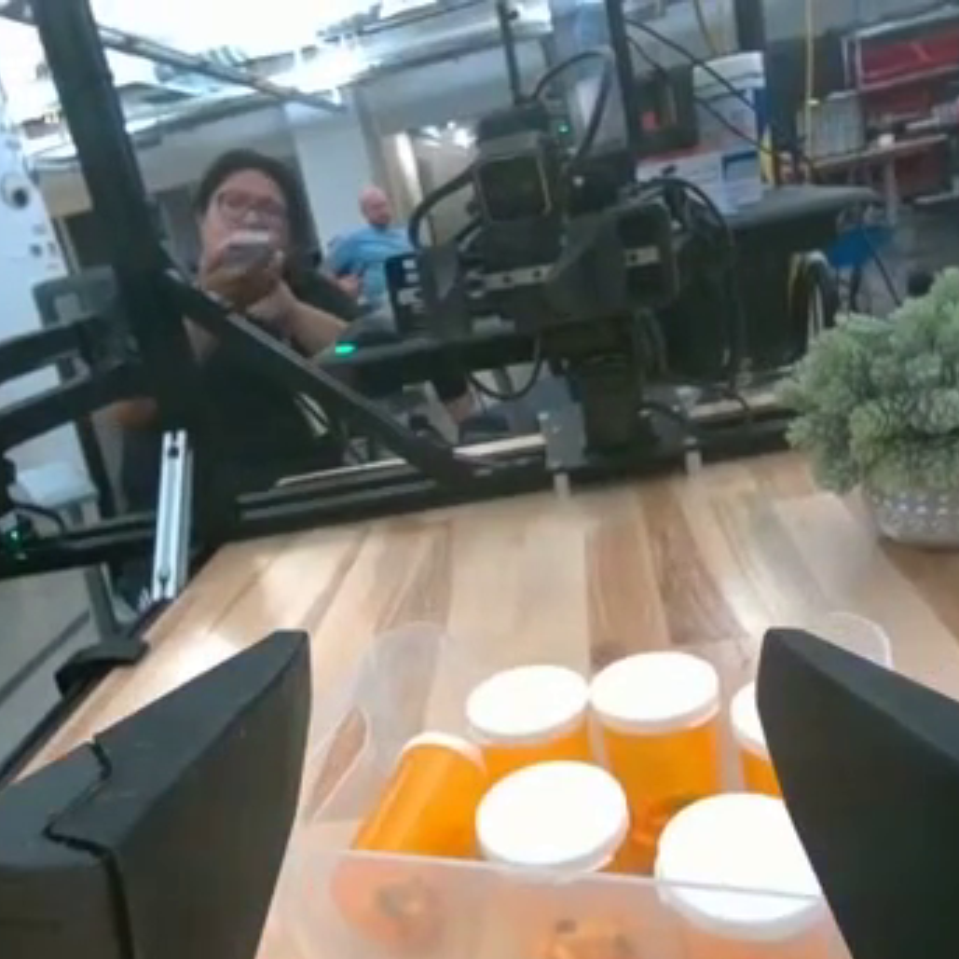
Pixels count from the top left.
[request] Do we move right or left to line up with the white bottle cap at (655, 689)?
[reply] Right.
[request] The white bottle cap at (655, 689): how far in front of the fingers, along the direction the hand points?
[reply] 0.182 m.
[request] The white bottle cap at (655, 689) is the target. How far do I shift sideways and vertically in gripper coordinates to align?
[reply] Right 0.062 m and down 0.117 m.
